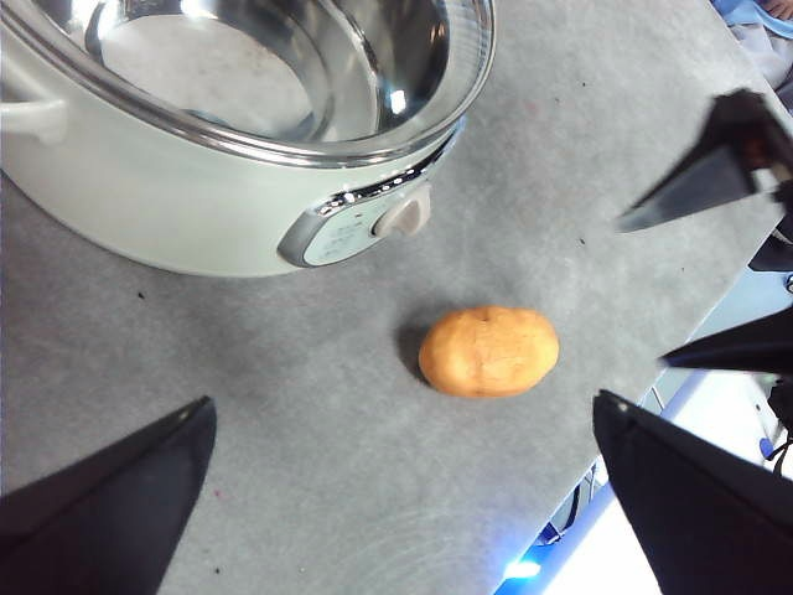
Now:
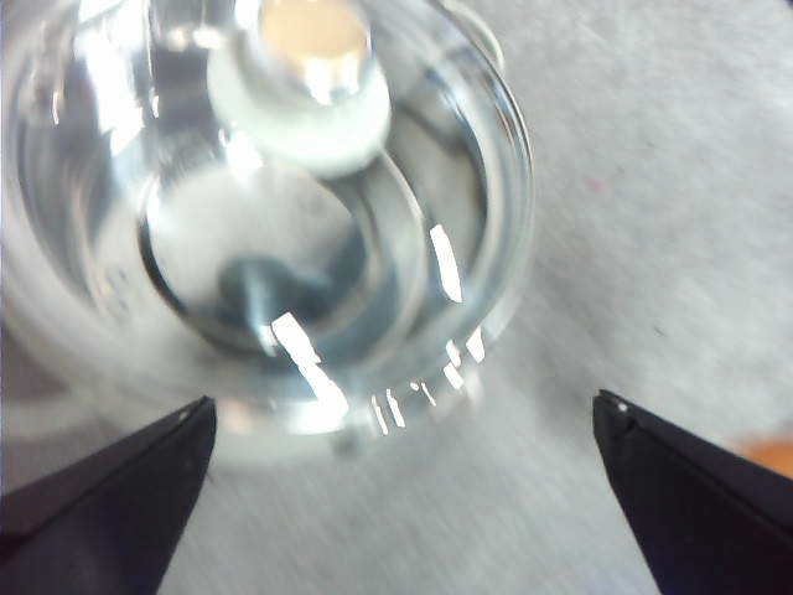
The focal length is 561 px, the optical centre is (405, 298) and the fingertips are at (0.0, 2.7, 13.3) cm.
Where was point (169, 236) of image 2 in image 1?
[121, 52]
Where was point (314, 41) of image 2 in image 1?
out of view
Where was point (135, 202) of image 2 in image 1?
[89, 9]
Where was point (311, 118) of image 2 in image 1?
out of view
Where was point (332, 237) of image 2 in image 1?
[285, 106]
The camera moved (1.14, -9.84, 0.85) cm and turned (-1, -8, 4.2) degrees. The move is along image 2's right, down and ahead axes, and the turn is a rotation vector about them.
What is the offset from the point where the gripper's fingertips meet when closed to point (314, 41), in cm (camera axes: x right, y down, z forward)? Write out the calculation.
In image 1: out of view, so can't triangulate
Depth ~ 19.7 cm
Right of the camera = (x - centre x) * depth / focal length = (314 - 405) * 19.7 / 561 = -3.2 cm
Down from the camera = (y - centre y) * depth / focal length = (41 - 298) * 19.7 / 561 = -9.0 cm
From the fingertips = (right, down, depth) - fingertips = (-3.2, -9.0, 19.7) - (0.0, 2.7, 13.3) = (-3.2, -11.7, 6.4) cm
Would closing now pinch that exact spot? no
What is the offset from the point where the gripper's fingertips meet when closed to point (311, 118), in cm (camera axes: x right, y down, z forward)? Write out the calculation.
In image 1: out of view, so can't triangulate
Depth ~ 20.2 cm
Right of the camera = (x - centre x) * depth / focal length = (311 - 405) * 20.2 / 561 = -3.4 cm
Down from the camera = (y - centre y) * depth / focal length = (118 - 298) * 20.2 / 561 = -6.5 cm
From the fingertips = (right, down, depth) - fingertips = (-3.4, -6.5, 20.2) - (0.0, 2.7, 13.3) = (-3.4, -9.2, 6.9) cm
Would closing now pinch that exact spot? no
